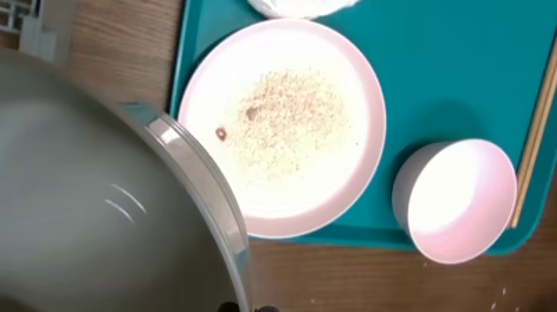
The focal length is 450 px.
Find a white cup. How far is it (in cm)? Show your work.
Pixel: (453, 198)
Opposite edges: (392, 201), (514, 201)
Span in the image = 514 − 392 = 122 px
True span ≈ 11.9 cm
Depth = focal length × true span / span in the image = 450 × 11.9 / 122 = 43.9 cm
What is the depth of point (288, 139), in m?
0.396
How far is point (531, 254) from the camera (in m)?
0.523
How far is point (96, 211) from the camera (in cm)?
14.0
